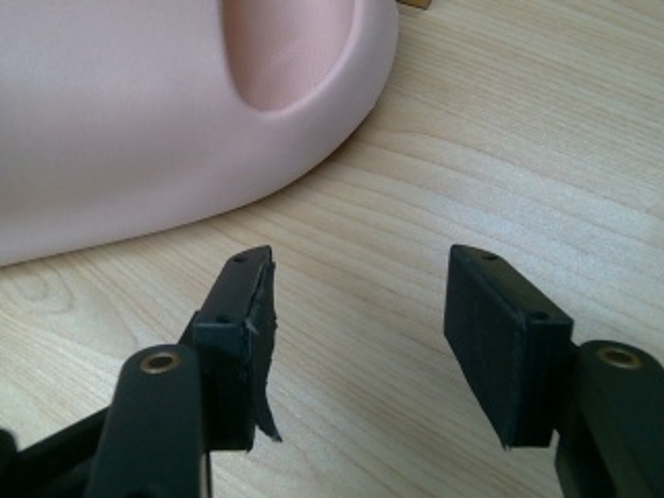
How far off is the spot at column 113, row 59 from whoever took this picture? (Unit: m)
Looks like 0.13 m.

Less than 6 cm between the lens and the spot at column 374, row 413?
No

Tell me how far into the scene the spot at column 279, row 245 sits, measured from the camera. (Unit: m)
It's about 0.17 m away.

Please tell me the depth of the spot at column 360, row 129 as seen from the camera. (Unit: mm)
Close to 184 mm.

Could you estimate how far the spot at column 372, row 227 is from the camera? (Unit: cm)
17 cm from the camera.

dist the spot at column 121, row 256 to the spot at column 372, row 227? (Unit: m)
About 0.10 m apart.

